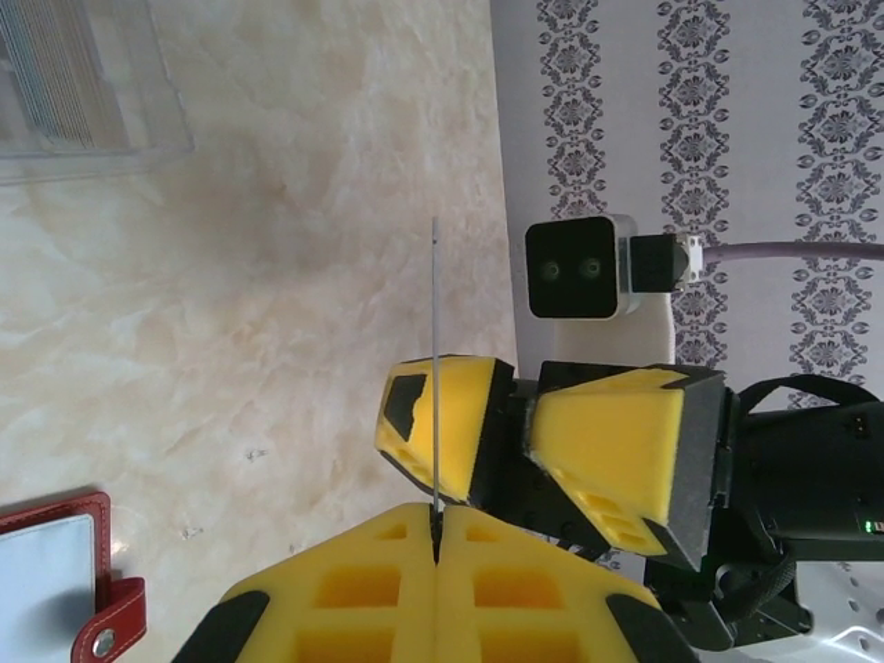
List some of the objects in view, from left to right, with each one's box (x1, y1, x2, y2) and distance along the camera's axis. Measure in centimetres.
1. red leather case: [0, 492, 146, 663]; 21.7 cm
2. clear plastic box: [0, 0, 193, 184]; 22.3 cm

